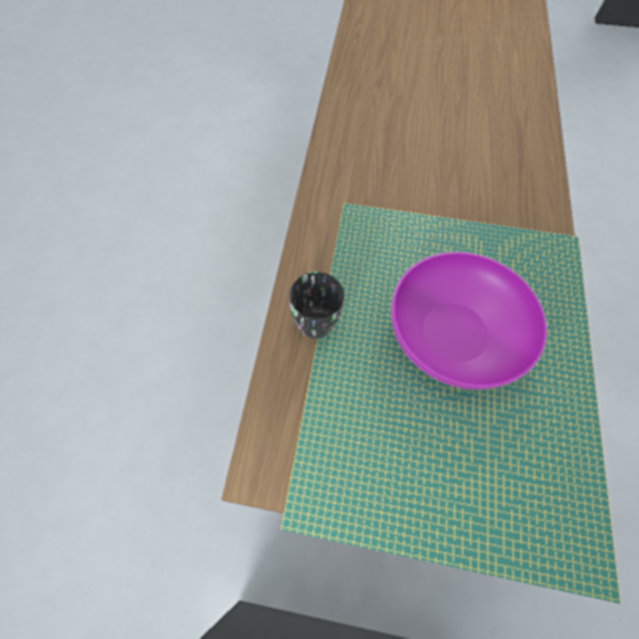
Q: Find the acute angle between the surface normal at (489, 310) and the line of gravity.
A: roughly 26 deg
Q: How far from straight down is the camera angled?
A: roughly 27 deg
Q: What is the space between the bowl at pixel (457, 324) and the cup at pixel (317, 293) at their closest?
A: roughly 7.5 cm
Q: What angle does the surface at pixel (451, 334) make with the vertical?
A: roughly 90 deg
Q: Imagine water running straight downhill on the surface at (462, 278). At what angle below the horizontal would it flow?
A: roughly 38 deg
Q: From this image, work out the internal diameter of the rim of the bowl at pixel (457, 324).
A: roughly 22.4 cm
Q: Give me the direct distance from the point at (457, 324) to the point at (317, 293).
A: roughly 23.8 cm
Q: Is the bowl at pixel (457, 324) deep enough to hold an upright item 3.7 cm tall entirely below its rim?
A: yep
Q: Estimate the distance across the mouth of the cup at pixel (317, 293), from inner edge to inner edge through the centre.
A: roughly 8.1 cm
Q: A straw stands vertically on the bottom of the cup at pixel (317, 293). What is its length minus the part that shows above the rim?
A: roughly 8.9 cm
